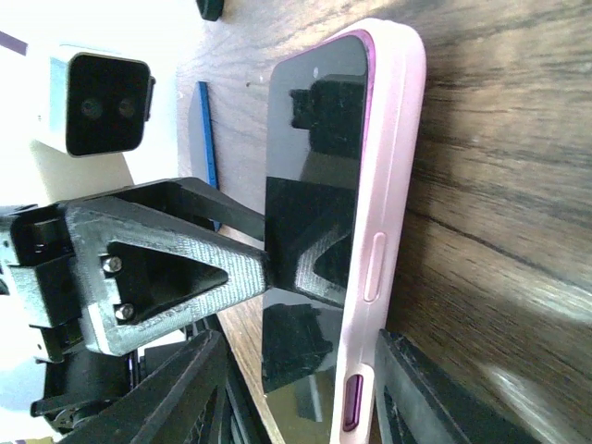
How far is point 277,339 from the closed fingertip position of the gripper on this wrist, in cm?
5.1

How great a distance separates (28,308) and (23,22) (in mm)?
528

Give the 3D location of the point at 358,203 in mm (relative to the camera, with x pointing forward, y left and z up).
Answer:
(85, -15, 4)

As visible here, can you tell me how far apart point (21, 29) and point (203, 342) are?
611 mm

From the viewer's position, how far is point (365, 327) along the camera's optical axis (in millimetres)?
94

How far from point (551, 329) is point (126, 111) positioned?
0.176 m

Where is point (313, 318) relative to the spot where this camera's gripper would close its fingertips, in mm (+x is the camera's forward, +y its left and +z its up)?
(17, -4, 4)

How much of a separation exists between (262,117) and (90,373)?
0.294m

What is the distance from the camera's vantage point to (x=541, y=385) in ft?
0.228

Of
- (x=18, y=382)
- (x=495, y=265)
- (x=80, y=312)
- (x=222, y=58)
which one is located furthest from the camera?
(x=18, y=382)

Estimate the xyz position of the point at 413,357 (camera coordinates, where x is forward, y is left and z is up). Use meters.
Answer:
(0.075, -0.025, -0.028)

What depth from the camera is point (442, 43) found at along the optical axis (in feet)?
0.283

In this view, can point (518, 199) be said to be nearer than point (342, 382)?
Yes

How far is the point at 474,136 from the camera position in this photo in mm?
80

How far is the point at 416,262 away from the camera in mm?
99

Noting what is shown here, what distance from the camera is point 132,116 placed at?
170 millimetres

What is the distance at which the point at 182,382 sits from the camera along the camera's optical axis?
0.065 metres

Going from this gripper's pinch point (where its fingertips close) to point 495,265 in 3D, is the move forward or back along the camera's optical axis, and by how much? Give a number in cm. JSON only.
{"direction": "back", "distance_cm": 1.8}

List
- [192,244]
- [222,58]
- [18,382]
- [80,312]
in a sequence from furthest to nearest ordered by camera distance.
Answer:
[18,382] > [222,58] > [80,312] > [192,244]

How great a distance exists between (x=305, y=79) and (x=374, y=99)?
0.037 metres

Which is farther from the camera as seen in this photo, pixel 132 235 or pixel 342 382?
pixel 132 235

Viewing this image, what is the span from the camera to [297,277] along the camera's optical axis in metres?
0.122

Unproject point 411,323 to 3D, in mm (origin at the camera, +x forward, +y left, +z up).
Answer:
(103, -33, -29)

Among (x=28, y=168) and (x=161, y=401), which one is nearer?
(x=161, y=401)

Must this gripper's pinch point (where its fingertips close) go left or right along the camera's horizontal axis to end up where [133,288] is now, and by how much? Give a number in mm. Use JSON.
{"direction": "left", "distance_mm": 69}

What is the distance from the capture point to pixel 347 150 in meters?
0.088

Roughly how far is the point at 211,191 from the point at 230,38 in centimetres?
13.4
